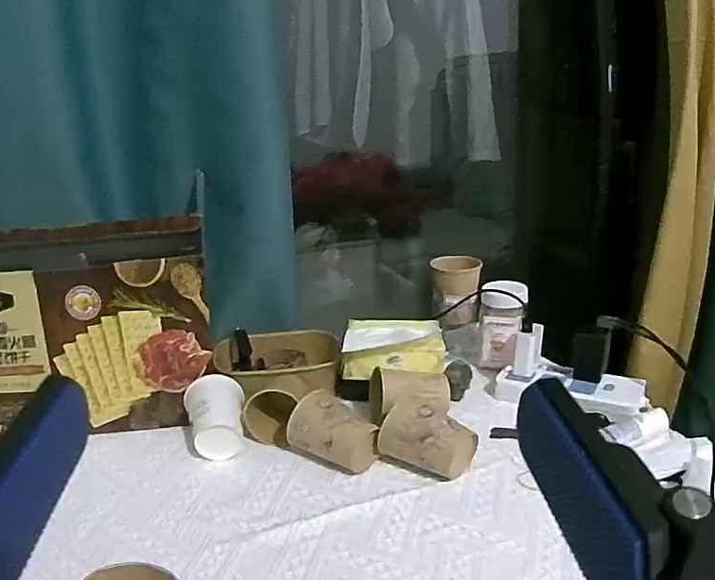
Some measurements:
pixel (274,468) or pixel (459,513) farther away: pixel (274,468)
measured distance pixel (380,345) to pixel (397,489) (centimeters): 20.0
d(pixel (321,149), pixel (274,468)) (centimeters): 73.5
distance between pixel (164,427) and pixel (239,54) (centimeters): 47.1
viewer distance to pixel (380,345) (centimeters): 72.0
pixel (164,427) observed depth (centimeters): 68.7
